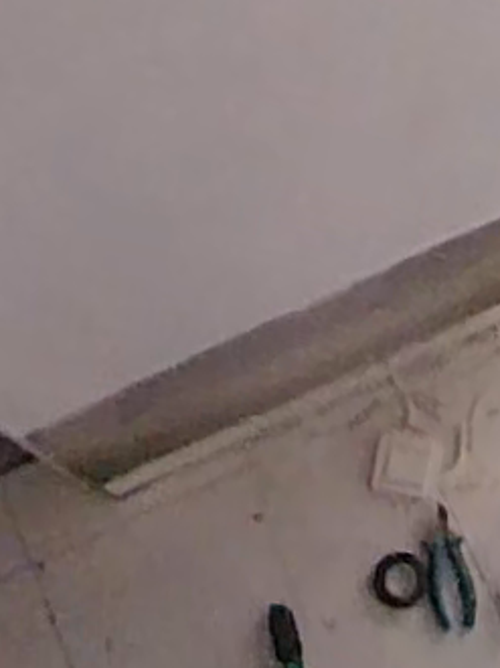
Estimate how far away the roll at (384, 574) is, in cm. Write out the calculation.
Endpoints: (398, 551), (398, 609)
Actual size ~ 7.8 cm
Apparent size = 609 - 551 = 58 px
Focal length ~ 1220 px
Depth = focal length * actual size / apparent size = 1220 * 7.8 / 58 = 164.1 cm
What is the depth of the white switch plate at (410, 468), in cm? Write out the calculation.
Endpoints: (373, 458), (440, 469)
Actual size ~ 9.3 cm
Apparent size = sqrt((440 - 373)**2 + (469 - 458)**2) = 68 px
Depth = focal length * actual size / apparent size = 1220 * 9.3 / 68 = 166.9 cm
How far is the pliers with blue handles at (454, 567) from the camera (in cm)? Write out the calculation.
Endpoints: (440, 503), (460, 628)
Actual size ~ 17.2 cm
Apparent size = sqrt((460 - 440)**2 + (628 - 503)**2) = 127 px
Depth = focal length * actual size / apparent size = 1220 * 17.2 / 127 = 165.2 cm
